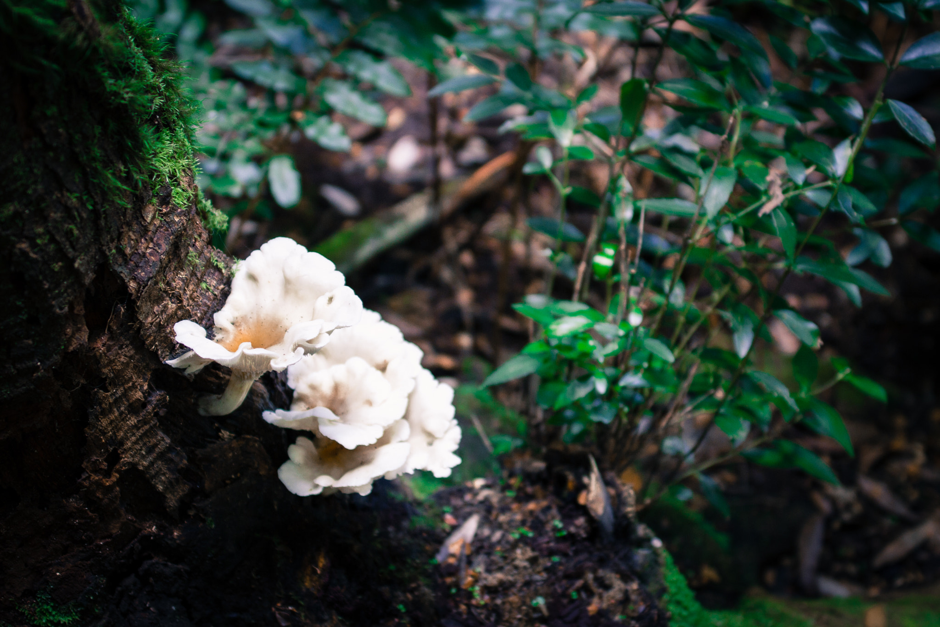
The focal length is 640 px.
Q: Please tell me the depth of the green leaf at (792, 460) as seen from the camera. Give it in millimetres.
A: 379
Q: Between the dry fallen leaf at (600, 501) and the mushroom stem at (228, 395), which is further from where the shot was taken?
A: dry fallen leaf
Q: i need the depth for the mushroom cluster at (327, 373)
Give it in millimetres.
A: 294
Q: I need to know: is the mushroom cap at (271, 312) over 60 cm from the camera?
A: no
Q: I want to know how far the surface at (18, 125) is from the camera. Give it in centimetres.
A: 19.8
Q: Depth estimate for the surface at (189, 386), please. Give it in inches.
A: 10.4
